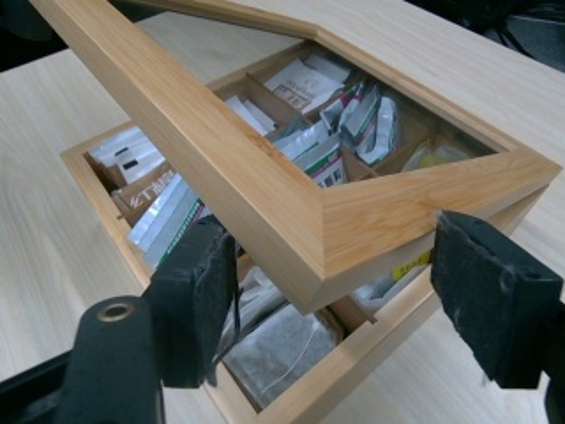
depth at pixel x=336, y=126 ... 27 cm
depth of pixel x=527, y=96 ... 40 cm
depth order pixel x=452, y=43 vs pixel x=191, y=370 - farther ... pixel x=452, y=43
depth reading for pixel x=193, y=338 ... 7 cm
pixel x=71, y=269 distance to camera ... 30 cm
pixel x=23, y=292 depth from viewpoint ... 29 cm
